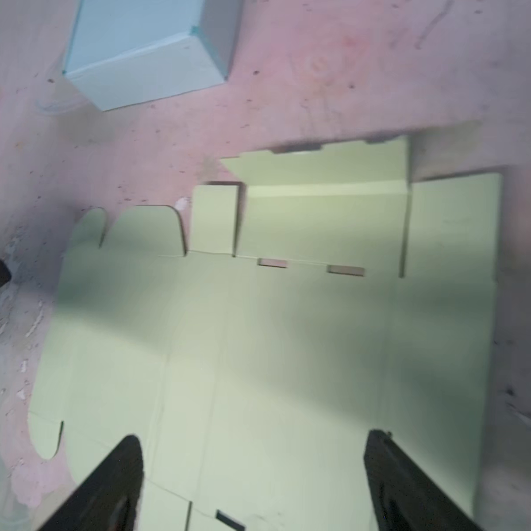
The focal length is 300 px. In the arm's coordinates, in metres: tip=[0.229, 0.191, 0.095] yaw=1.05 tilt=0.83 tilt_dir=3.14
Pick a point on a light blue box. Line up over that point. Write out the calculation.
Light blue box: pixel (149, 50)
Going straight down, the gripper lands at: (317, 407)
Offset right in the image ≈ -0.098 m
Offset up in the image ≈ 0.229 m
Image right, in the arm's axes = (cos(yaw), sin(yaw)) = (cos(1.05), sin(1.05)) = (0.498, 0.867)
Image up, in the arm's axes = (-sin(yaw), cos(yaw)) = (-0.867, 0.498)
Move = offset right × image right + offset up × image up = -0.098 × (0.498, 0.867) + 0.229 × (-0.867, 0.498) = (-0.247, 0.029) m
Goal = tip + move = (0.229, 0.191) + (-0.247, 0.029) = (-0.018, 0.220) m
Distance to move = √((-0.247)² + 0.029²) = 0.249 m
Lined up already (within 0.02 m)? 0.249 ≥ 0.02, so no
